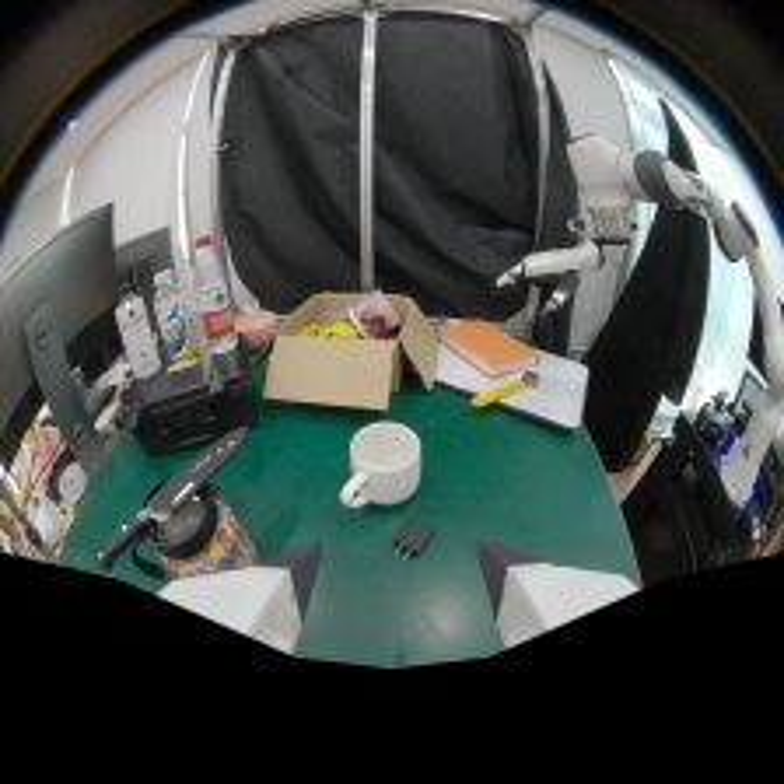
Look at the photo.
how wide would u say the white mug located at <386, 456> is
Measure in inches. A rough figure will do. 3
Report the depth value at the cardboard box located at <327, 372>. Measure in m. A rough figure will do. 0.53
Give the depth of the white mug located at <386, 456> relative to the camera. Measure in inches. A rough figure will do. 17
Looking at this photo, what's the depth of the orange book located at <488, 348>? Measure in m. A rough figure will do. 0.67
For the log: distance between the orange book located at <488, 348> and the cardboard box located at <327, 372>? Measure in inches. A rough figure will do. 15
